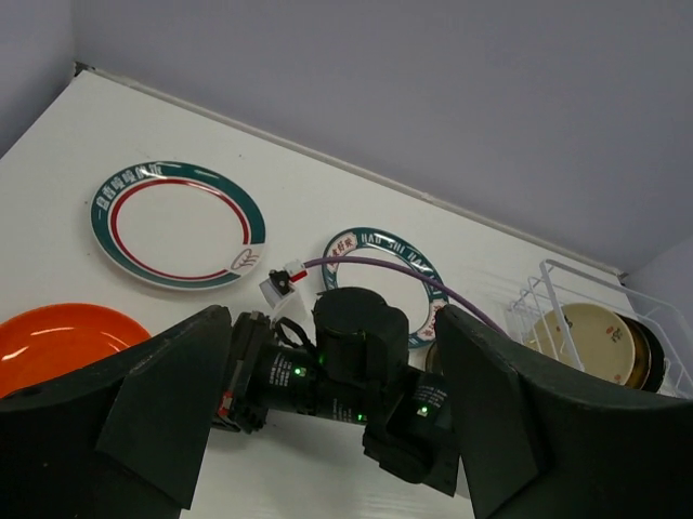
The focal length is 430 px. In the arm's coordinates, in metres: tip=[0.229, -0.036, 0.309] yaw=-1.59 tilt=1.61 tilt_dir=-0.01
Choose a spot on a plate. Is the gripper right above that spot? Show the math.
Plate: at (174, 222)
Where the gripper would land: (198, 499)
Error right in the image ≈ -0.095 m
Error up in the image ≈ 0.291 m
Image right, in the arm's axes = (cos(yaw), sin(yaw)) = (cos(-1.59), sin(-1.59)) = (-0.019, -1.000)
Image up, in the arm's axes = (-sin(yaw), cos(yaw)) = (1.000, -0.019)
Move = error right × image right + error up × image up = -0.095 × (-0.019, -1.000) + 0.291 × (1.000, -0.019) = (0.293, 0.089) m
Target = tip + move = (0.229, -0.036) + (0.293, 0.089) = (0.522, 0.053) m
Distance to move = √(0.293² + 0.089²) = 0.306 m
Lined up (within 0.02 m)? 0.306 ≥ 0.02, so no
